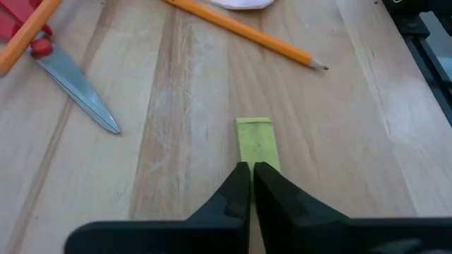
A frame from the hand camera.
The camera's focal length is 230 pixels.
Q1. State whether the orange pencil at column 263, row 39 appears left or right of the gripper.
A1. Pretty sure it's right.

Q2. For alignment with the scissors, how much vertical motion in the tool frame does the gripper need in m?
A2. You need 0.074 metres up.

Q3. lateral offset of the scissors from the gripper fingers in m?
A3. 0.136 metres to the left, roughly.

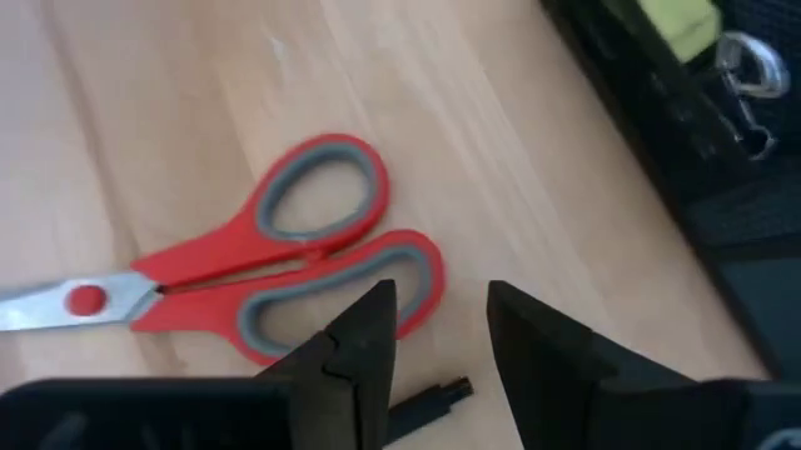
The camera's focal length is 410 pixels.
Q4. State whether the scissors at column 145, row 295 appears left or right of the gripper.
A4. Pretty sure it's left.

Q5. For alignment with the scissors at column 145, row 295, how much vertical motion in the tool frame does the gripper need in m?
A5. You need 0.013 metres down.

